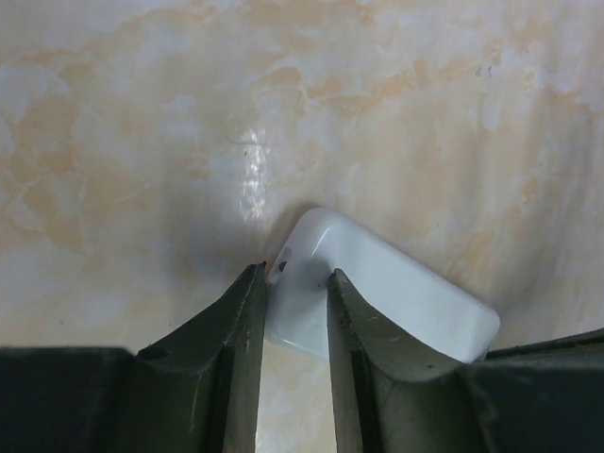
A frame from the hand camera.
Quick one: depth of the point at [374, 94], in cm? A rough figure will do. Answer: 16 cm.
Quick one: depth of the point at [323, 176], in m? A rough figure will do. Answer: Its depth is about 0.16 m.
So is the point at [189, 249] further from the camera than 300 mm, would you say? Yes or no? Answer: No.
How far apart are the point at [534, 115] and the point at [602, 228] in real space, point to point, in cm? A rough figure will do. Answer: I'd say 12 cm.
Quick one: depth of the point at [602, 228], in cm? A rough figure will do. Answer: Somewhere near 27 cm.
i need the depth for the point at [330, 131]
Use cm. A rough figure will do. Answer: Approximately 16 cm.
